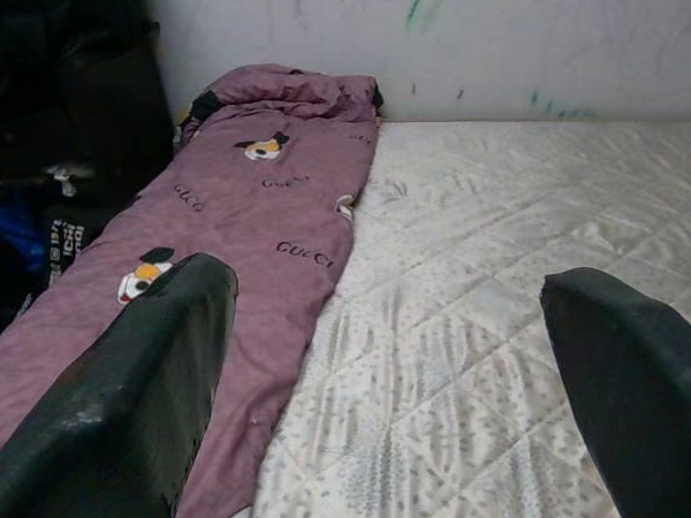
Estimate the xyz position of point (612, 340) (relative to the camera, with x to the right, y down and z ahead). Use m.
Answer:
(0.044, 0.013, 0.076)

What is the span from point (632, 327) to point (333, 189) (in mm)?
839

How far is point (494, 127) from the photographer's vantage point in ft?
3.914

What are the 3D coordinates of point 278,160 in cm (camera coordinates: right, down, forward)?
(-14.5, -21.3, 101.5)

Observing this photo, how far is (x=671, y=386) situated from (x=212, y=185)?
3.075ft

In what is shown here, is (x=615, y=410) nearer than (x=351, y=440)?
Yes

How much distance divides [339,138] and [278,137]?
146mm

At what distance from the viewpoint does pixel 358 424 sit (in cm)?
50.7

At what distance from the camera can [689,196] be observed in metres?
0.855

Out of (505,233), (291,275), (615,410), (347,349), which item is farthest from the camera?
(505,233)

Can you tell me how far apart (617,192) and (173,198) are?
849mm

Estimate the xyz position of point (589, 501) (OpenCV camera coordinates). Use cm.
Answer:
(22.3, 22.2, 42.5)

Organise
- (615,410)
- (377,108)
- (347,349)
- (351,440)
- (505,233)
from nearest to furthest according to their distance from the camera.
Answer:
(615,410)
(351,440)
(347,349)
(505,233)
(377,108)

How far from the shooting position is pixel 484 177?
961 millimetres

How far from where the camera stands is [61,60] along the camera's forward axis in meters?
0.908

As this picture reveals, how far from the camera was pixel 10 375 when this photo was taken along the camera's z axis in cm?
57.0

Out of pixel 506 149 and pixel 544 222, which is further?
pixel 506 149

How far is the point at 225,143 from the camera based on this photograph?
111.1cm

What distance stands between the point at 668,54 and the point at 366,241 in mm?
921

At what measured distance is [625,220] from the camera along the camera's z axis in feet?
2.627

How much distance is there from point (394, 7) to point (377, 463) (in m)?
1.055

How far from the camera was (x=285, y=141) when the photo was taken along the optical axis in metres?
1.093

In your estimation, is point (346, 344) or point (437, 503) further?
point (346, 344)
